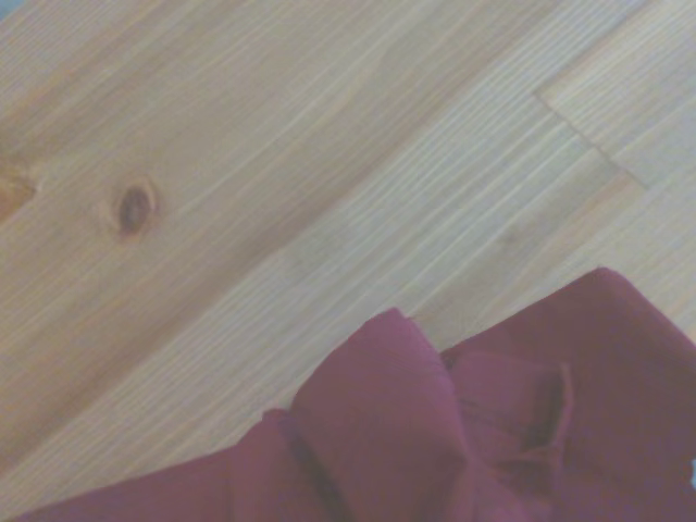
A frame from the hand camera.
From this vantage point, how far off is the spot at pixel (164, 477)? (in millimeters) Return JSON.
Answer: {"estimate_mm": 193}
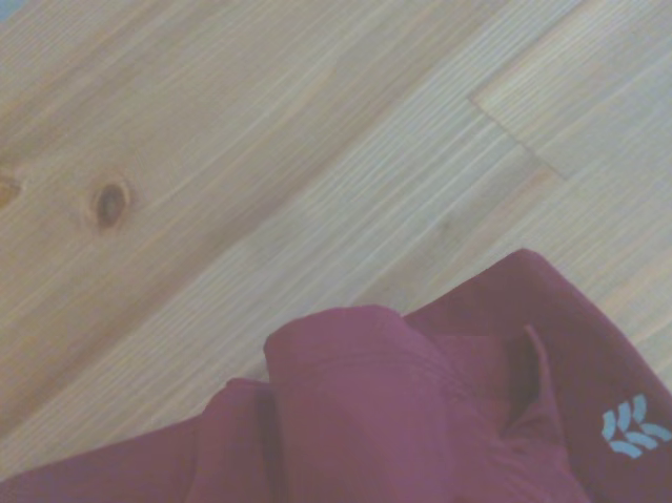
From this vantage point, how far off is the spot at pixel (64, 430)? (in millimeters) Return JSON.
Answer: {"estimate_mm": 216}
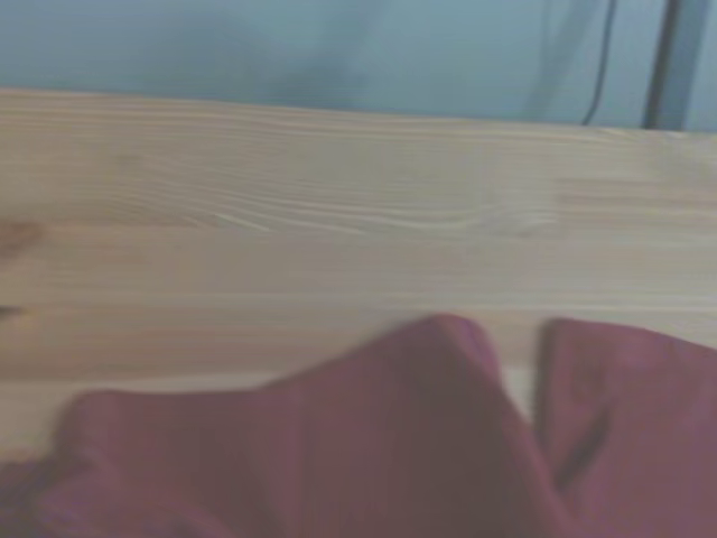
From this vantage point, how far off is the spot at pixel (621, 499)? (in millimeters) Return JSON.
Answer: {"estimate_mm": 334}
